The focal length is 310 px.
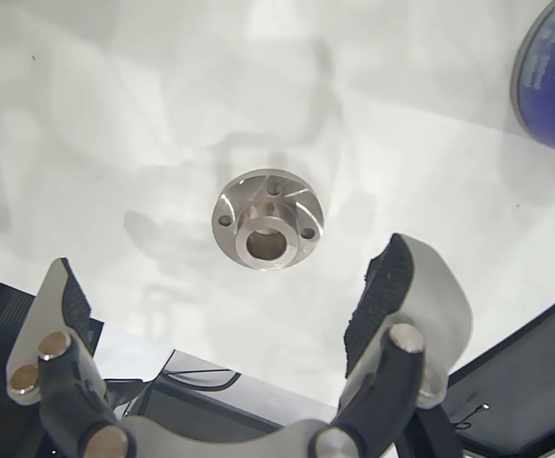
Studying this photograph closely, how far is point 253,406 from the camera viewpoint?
120.7 cm

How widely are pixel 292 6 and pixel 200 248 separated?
0.120 m

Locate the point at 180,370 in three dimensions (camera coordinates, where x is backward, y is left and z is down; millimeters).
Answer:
(-1104, 378, 544)

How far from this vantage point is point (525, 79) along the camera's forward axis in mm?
122

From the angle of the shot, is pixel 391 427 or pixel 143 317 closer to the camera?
pixel 391 427

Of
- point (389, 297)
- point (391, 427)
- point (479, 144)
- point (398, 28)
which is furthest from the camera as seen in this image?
point (479, 144)

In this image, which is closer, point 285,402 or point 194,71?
point 194,71

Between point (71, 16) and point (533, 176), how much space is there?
21.5 cm

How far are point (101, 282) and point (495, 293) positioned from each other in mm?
243

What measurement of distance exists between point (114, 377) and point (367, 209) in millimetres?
665

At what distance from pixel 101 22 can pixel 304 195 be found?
0.368 ft

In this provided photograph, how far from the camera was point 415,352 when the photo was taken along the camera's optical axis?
0.078m

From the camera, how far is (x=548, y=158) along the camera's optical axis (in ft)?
0.484

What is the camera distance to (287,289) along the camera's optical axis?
0.611 feet

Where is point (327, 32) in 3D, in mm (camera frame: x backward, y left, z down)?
(-119, -19, -75)

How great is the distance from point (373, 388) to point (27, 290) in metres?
0.228

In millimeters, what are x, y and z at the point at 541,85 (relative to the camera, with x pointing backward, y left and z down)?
(-115, -95, -51)

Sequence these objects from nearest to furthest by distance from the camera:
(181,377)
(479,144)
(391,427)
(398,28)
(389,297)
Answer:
(391,427)
(389,297)
(398,28)
(479,144)
(181,377)

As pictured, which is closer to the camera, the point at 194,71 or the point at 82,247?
the point at 194,71

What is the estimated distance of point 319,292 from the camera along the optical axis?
0.616 feet

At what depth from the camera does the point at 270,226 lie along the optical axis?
0.138 meters

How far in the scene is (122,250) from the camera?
0.169 m

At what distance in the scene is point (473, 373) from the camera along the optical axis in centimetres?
51.1
